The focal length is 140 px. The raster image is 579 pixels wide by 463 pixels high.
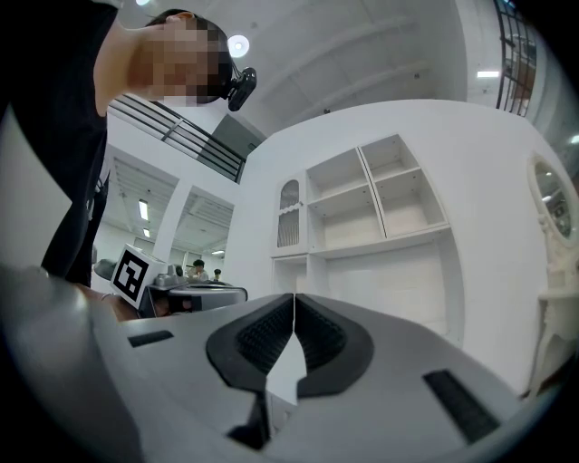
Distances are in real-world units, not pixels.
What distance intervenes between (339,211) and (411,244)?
48.5 cm

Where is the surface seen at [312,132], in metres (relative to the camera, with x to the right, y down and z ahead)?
(0.286, -1.268, 1.514)

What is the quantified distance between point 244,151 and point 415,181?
3.954 metres

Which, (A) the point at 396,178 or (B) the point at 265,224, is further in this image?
(B) the point at 265,224

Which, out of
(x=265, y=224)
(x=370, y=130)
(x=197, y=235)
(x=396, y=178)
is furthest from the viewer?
(x=197, y=235)

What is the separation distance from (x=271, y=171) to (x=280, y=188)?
922 millimetres

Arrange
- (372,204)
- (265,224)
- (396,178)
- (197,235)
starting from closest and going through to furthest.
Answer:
(396,178), (372,204), (265,224), (197,235)

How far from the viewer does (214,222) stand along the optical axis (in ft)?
10.760

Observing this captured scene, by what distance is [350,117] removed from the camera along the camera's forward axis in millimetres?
1174

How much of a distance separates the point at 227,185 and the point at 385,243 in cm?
247.2

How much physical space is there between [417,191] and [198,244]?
6393mm

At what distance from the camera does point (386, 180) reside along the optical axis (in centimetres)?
57.2

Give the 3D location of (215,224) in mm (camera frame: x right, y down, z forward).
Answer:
(-1967, -189, 3370)

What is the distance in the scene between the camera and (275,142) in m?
2.105

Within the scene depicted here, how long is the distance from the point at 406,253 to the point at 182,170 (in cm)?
266.5

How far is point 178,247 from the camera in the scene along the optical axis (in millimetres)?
5436

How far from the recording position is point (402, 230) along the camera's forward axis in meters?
0.637

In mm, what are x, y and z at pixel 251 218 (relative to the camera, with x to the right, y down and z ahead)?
(-498, -166, 1750)

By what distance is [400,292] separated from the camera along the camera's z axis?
57.1 centimetres

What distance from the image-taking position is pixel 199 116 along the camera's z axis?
7.192 feet

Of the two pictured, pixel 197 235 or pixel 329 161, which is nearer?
pixel 329 161

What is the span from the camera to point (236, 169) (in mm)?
2683
